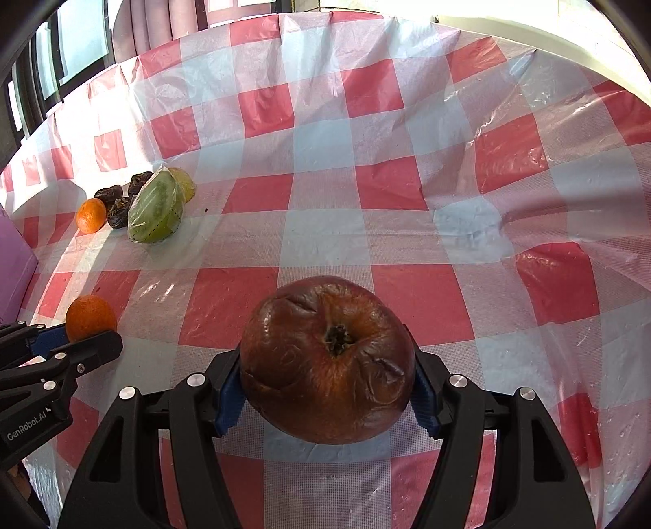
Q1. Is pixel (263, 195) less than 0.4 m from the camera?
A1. yes

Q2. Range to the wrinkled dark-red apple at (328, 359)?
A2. 0.068 m

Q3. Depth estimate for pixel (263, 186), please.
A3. 0.210 m

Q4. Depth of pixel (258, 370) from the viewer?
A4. 0.071 m

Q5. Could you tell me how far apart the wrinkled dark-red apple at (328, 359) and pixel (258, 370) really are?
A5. 0.023 m

